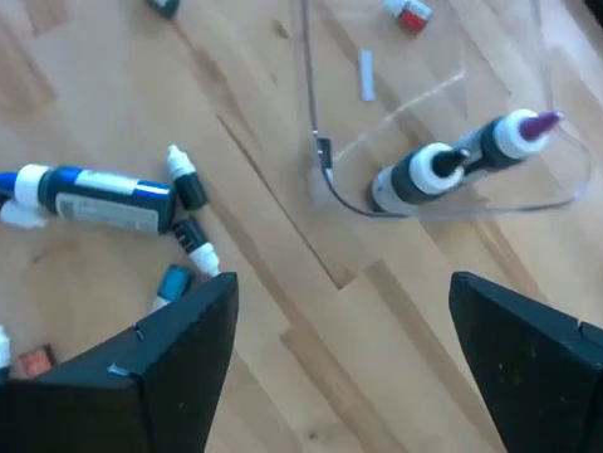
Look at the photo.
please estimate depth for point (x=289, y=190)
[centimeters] 32.1 centimeters
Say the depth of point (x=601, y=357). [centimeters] 6.0 centimeters
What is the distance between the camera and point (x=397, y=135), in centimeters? 33.9 centimeters
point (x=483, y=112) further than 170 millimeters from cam yes
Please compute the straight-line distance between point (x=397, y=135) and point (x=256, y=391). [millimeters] 230 millimeters
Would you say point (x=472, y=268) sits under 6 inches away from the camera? no
